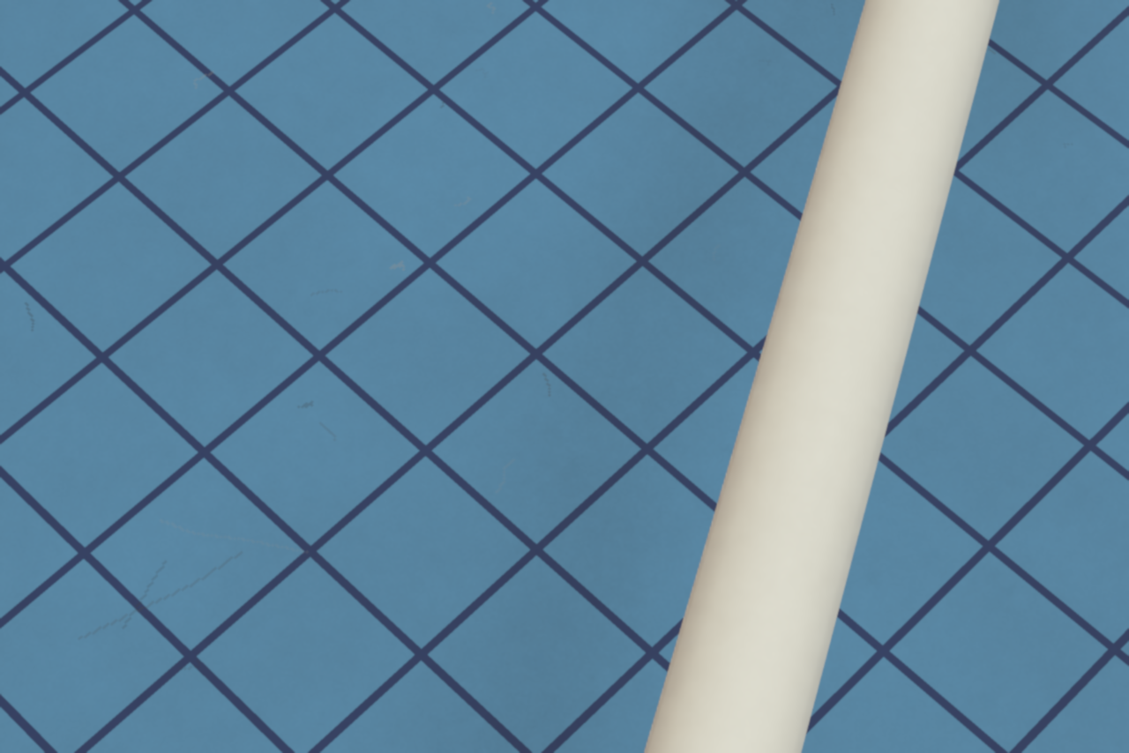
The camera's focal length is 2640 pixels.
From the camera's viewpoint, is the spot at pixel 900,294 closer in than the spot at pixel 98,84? Yep.
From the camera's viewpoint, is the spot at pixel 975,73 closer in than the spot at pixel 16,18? Yep.
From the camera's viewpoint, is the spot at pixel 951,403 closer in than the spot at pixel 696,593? Nope.
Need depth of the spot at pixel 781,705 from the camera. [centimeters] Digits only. 30.5
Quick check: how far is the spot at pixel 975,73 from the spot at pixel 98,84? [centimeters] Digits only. 30.6
